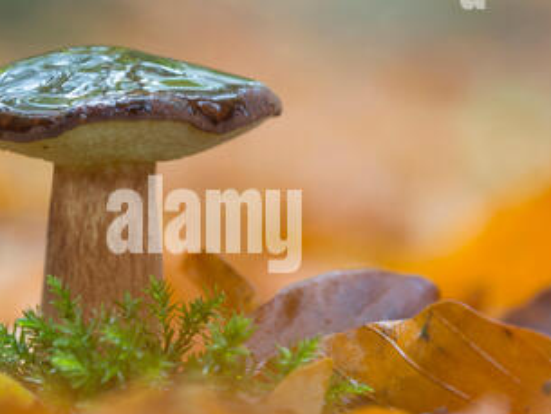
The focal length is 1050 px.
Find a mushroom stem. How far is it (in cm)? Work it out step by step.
Position in the image: (89, 235)
Edge pixels: (94, 308), (96, 167)
Apparent size = √((96 − 94)² + (308 − 167)²) = 141 px
Actual size ≈ 3.4 cm
Distance = focal length × actual size ÷ apparent size = 1050 × 3.4 ÷ 141 = 25.3 cm
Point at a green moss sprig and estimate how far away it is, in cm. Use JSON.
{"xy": [123, 346], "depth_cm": 20.6}
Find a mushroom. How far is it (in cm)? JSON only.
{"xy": [102, 143], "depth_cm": 22.5}
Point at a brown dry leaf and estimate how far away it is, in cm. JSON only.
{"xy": [463, 364], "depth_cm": 21.4}
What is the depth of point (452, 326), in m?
0.21
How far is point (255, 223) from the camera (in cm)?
33.0
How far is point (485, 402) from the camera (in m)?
0.21
